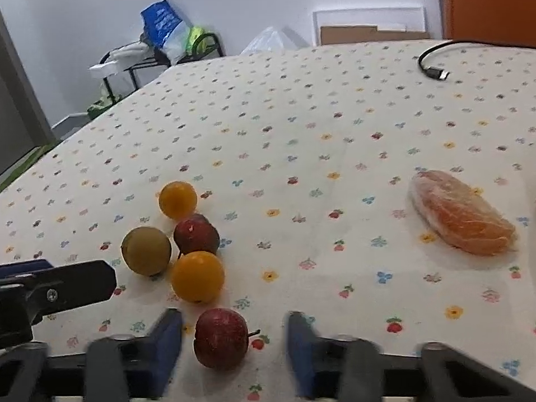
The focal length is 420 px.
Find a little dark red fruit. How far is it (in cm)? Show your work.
Pixel: (220, 333)
Edges: (221, 308), (221, 370)
Span in the image = 370 - 308 = 62 px
Physical span ~ 2.5 cm
Distance from the camera = focal length * physical span / span in the image = 420 * 2.5 / 62 = 16.9 cm
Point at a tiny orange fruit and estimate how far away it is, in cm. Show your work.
Pixel: (198, 275)
Edges: (171, 277), (224, 277)
Span in the image = 224 - 171 = 53 px
Physical span ~ 2.5 cm
Distance from the camera = focal length * physical span / span in the image = 420 * 2.5 / 53 = 19.8 cm
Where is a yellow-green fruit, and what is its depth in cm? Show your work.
Pixel: (145, 246)
Edges: (121, 251), (171, 251)
Span in the image = 171 - 121 = 50 px
Physical span ~ 2.7 cm
Distance from the camera = focal length * physical span / span in the image = 420 * 2.7 / 50 = 22.7 cm
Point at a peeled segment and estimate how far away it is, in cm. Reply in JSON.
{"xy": [469, 224], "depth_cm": 16.9}
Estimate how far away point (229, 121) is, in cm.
35.6
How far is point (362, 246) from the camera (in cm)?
20.0
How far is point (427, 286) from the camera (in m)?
0.169
